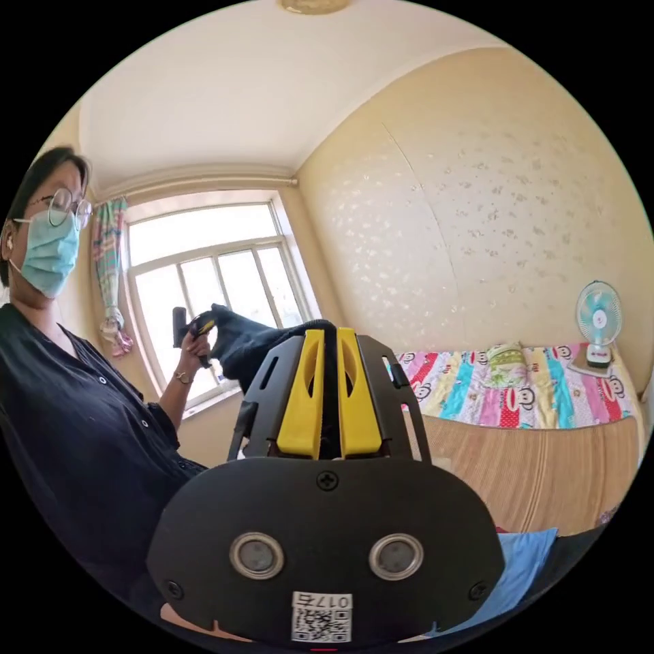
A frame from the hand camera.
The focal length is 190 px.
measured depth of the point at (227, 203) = 220 cm
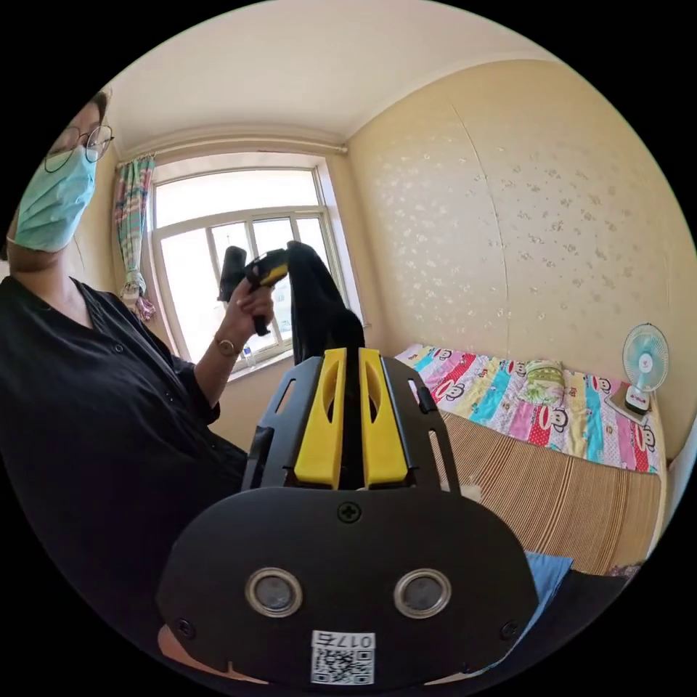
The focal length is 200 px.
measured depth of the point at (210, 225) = 166 cm
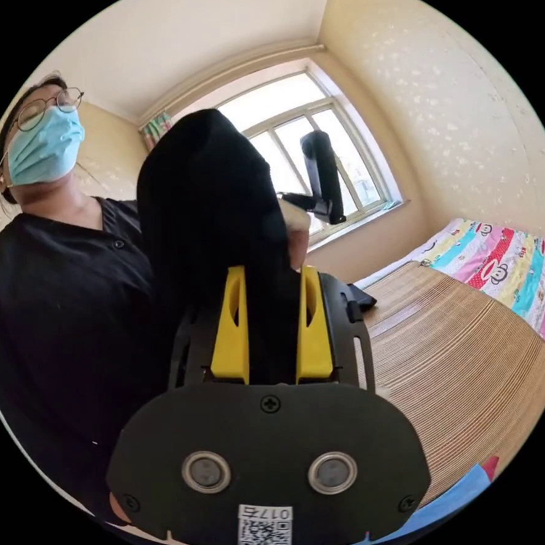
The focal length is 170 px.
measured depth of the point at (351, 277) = 190 cm
